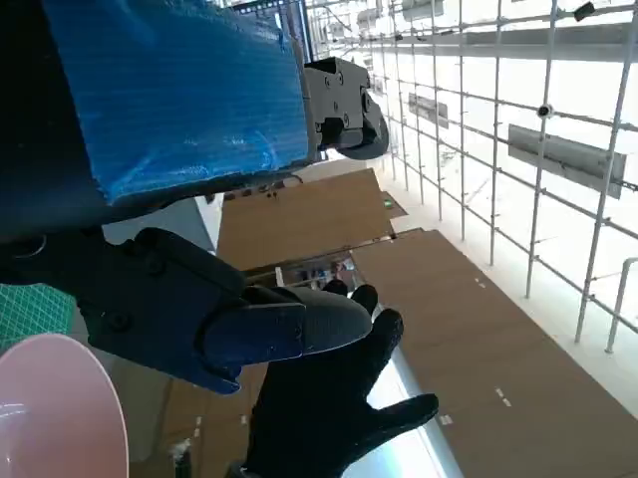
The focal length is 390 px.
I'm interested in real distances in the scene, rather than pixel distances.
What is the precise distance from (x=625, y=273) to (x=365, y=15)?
13.486 feet

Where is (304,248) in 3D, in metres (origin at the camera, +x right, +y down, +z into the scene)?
(-0.129, 0.068, 3.809)

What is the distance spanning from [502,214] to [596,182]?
107.0 centimetres

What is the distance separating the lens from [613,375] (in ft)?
7.79

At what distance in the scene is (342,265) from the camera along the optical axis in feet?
12.01

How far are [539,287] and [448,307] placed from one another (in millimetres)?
1006

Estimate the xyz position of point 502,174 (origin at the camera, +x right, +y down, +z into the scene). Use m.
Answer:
(1.682, -0.607, 3.535)

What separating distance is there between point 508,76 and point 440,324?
216.8 centimetres

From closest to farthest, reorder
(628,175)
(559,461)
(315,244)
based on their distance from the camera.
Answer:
(559,461)
(628,175)
(315,244)

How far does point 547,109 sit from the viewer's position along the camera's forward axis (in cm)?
283.2

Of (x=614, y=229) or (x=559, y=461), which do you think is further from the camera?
(x=614, y=229)

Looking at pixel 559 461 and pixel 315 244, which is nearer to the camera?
pixel 559 461

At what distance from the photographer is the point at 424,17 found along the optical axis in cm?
411.3

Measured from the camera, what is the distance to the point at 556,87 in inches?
108.60

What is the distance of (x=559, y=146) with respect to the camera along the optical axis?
9.379 feet

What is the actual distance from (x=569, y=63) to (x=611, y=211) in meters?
1.04

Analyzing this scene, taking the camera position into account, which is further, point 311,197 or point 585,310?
point 311,197

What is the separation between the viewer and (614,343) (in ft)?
8.38

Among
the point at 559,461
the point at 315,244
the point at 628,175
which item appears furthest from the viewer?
the point at 315,244

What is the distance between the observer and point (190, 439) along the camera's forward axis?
2178mm

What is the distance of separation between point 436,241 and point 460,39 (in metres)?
1.87

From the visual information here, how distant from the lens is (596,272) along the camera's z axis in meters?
2.79

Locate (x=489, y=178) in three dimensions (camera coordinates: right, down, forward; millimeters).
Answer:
(1656, -604, 3747)
